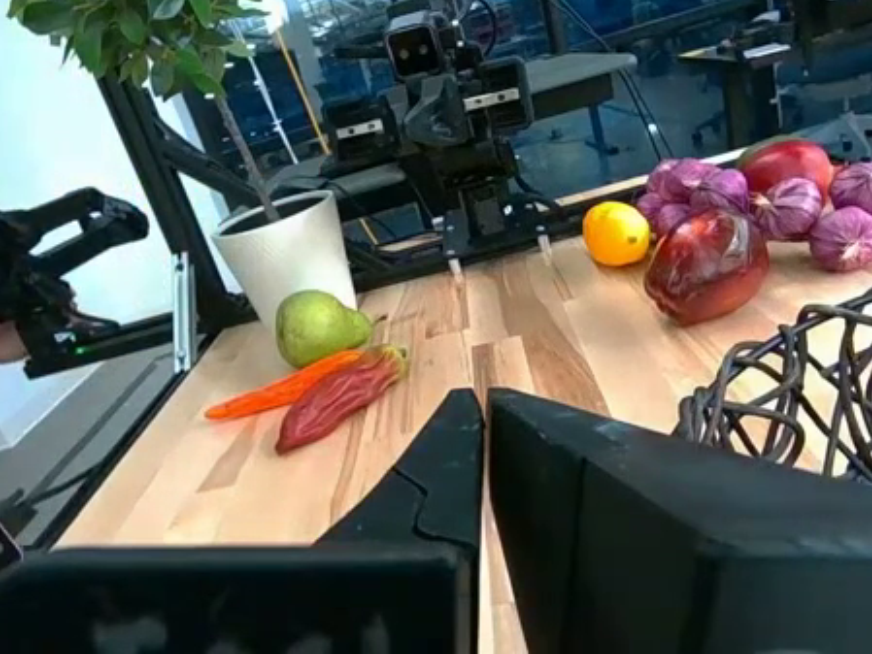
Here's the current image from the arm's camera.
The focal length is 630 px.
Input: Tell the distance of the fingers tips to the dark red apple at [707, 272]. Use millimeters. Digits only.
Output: 396
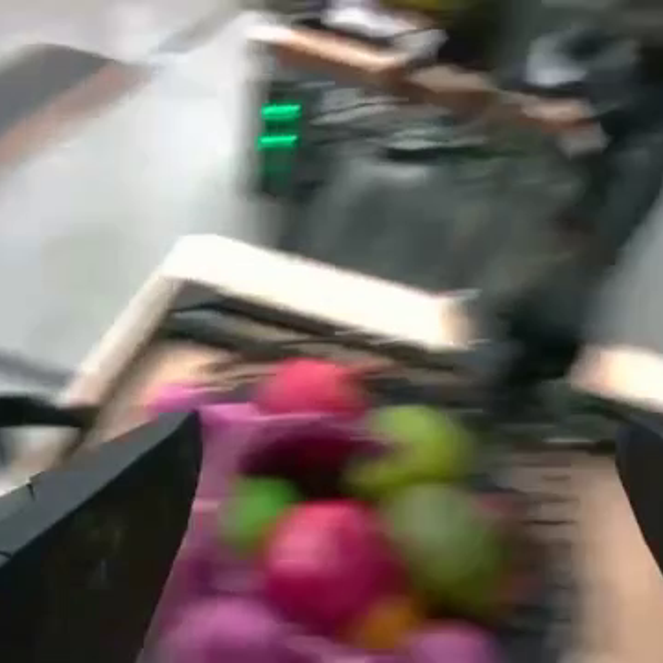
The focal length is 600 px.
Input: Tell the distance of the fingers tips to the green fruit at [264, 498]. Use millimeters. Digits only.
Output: 307
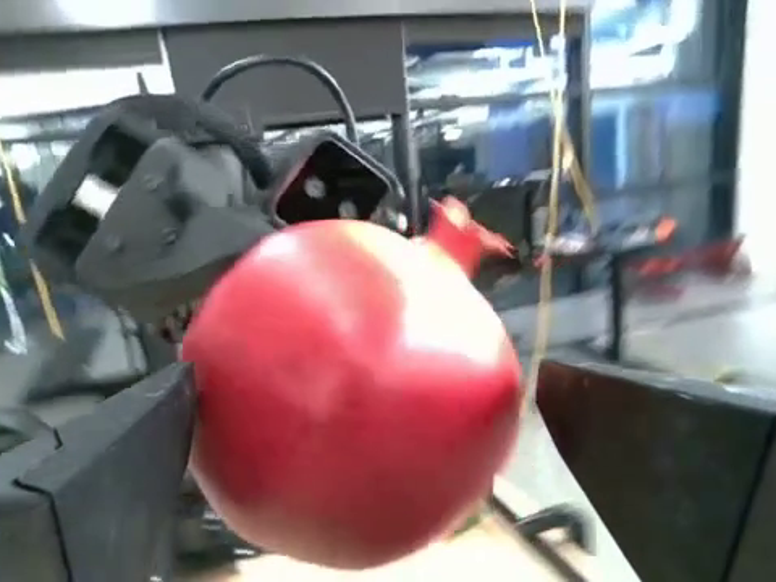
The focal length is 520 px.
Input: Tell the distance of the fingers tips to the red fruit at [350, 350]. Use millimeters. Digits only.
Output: 16
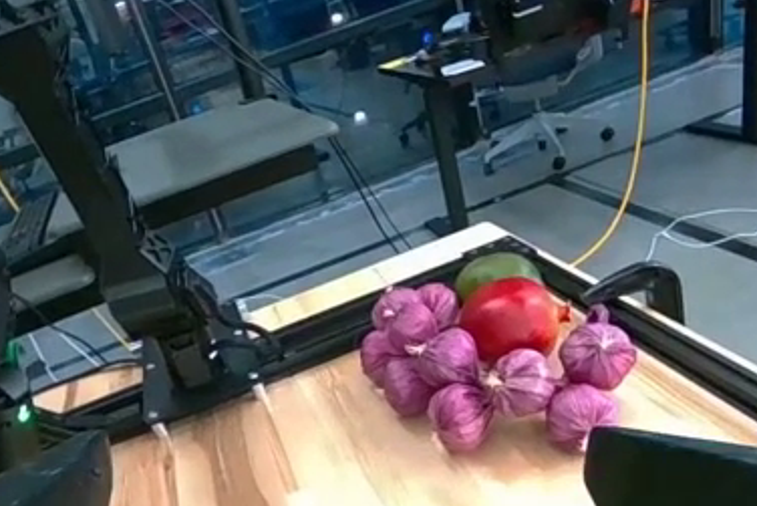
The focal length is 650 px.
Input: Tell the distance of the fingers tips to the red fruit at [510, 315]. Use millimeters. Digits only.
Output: 449
